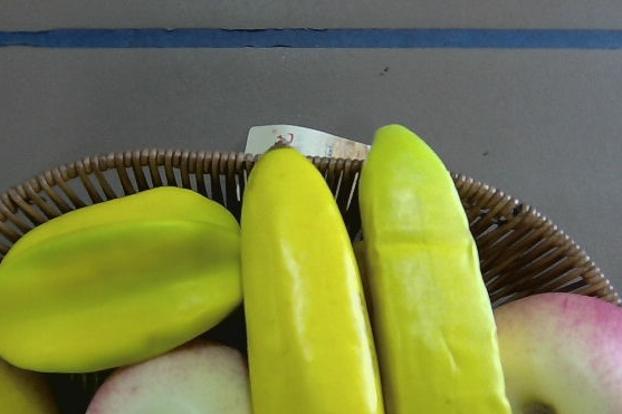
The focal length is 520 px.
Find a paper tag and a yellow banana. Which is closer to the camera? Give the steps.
Paper tag: at (313, 142), depth ≈ 24.9 cm
Yellow banana: at (317, 406), depth ≈ 14.1 cm
Depths: 14.1 < 24.9
Answer: yellow banana
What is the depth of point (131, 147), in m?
0.25
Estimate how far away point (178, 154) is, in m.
0.20
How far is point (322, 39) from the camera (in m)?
0.26
